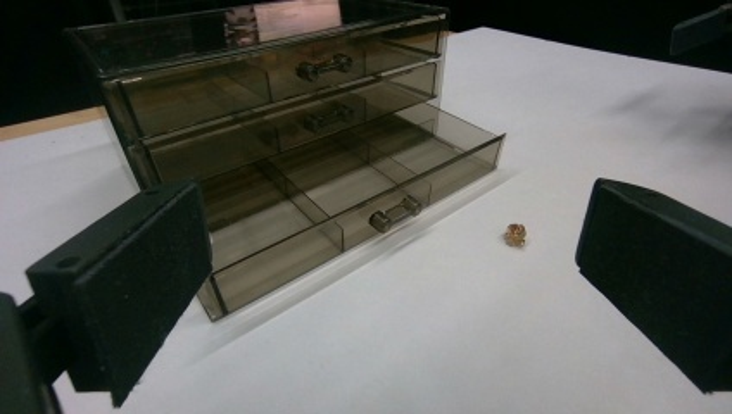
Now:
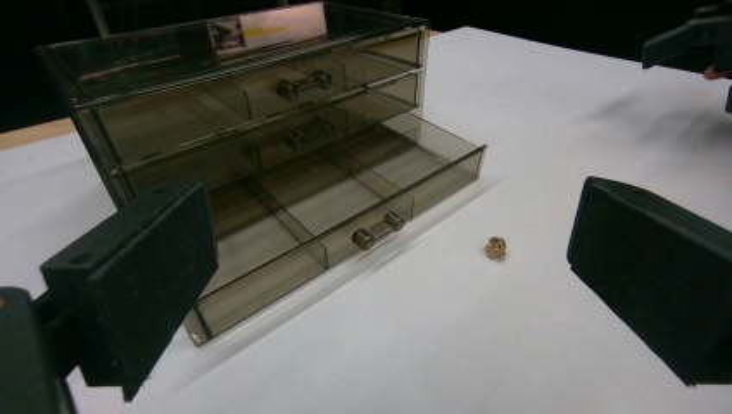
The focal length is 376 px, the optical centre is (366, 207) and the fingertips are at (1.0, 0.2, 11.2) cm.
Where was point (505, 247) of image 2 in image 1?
[524, 234]
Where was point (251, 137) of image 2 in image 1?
[269, 118]
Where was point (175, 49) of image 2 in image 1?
[189, 39]
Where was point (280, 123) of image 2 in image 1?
[299, 105]
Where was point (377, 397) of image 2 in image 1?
[393, 376]
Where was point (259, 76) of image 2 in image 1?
[280, 56]
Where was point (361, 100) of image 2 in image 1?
[377, 90]
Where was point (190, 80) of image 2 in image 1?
[212, 56]
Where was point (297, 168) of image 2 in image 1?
[313, 156]
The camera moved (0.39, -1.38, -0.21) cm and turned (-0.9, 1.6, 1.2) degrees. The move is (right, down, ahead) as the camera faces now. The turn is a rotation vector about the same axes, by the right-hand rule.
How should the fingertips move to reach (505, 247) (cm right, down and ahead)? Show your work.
Same point in image 1: (524, 234)
Lens distortion: small
Corrected for the turn = (524, 234) rotated by (0.9, -1.6, -1.2) degrees = (512, 225)
Parallax in y = 225 − 247 = -22 px
Pixels from centre = 225 − 207 = 18 px
Depth = (focal length × move down − pixels from centre × move ahead) ÷ parallax = (376 × (-1.38) − 18 × (-0.21)) ÷ (-22) = (-518.88 − (-3.78)) ÷ (-22) = -515.1 ÷ (-22) = 23.4 cm
Right of the camera = (x − centre x) × depth ÷ focal length = (505 − 366) × 23.4 ÷ 376 = 8.7 cm
Down from the camera = (y − centre y) × depth ÷ focal length = (247 − 207) × 23.4 ÷ 376 = 2.5 cm
From the fingertips = (right, down, depth) − fingertips = (8.7, 2.5, 23.4) − (1.0, 0.2, 11.2) = (7.7, 2.3, 12.2) cm
Would the fingertips close on that exact spot? no
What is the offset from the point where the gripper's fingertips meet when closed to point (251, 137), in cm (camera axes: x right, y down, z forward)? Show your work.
Same point in image 1: (269, 118)
Lens distortion: small
Corrected for the turn = (269, 118) rotated by (0.9, -1.6, -1.2) degrees = (255, 113)
Parallax in y = 113 − 137 = -24 px
Pixels from centre = 113 − 207 = -94 px
Depth = (focal length × move down − pixels from centre × move ahead) ÷ parallax = (376 × (-1.38) − (-94) × (-0.21)) ÷ (-24) = (-518.88 − 19.74) ÷ (-24) = -538.62 ÷ (-24) = 22.4 cm
Right of the camera = (x − centre x) × depth ÷ focal length = (251 − 366) × 22.4 ÷ 376 = -6.9 cm
Down from the camera = (y − centre y) × depth ÷ focal length = (137 − 207) × 22.4 ÷ 376 = -4.2 cm
From the fingertips = (right, down, depth) − fingertips = (-6.9, -4.2, 22.4) − (1.0, 0.2, 11.2) = (-7.9, -4.4, 11.2) cm
Would the fingertips close on that exact spot? no
